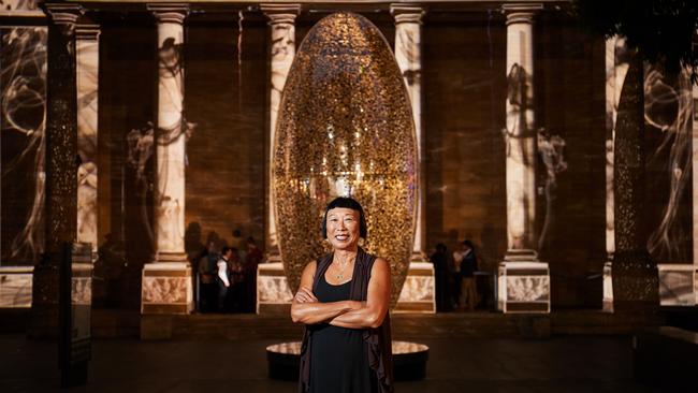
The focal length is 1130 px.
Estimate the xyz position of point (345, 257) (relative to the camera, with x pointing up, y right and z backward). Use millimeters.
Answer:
(-372, -23, -6930)

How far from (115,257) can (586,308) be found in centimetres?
1179

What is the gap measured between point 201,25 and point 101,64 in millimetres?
2765

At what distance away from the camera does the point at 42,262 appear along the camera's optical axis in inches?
901

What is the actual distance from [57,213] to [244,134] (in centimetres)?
735

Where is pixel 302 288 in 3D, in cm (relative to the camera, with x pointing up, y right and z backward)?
(-56, -28, -688)

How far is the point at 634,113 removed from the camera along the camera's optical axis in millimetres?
23891

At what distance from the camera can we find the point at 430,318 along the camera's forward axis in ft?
76.0

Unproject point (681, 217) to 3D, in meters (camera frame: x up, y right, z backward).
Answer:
(-0.49, 7.78, -26.42)

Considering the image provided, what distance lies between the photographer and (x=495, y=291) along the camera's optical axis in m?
26.6

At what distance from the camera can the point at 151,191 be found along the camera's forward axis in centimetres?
2889

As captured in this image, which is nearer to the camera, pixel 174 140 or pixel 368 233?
pixel 368 233

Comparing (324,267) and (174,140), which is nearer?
(324,267)

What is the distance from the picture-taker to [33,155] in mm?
26703

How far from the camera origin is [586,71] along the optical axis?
28875mm

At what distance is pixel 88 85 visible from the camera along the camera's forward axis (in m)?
26.6

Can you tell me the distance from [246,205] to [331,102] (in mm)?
15038

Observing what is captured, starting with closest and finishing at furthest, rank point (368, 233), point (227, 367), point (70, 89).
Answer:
point (368, 233)
point (227, 367)
point (70, 89)

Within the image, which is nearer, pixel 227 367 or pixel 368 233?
pixel 368 233

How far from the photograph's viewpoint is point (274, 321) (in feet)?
75.0

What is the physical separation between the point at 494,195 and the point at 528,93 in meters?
4.32

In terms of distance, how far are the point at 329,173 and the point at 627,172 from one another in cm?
1163

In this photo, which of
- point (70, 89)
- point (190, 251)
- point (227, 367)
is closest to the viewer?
point (227, 367)
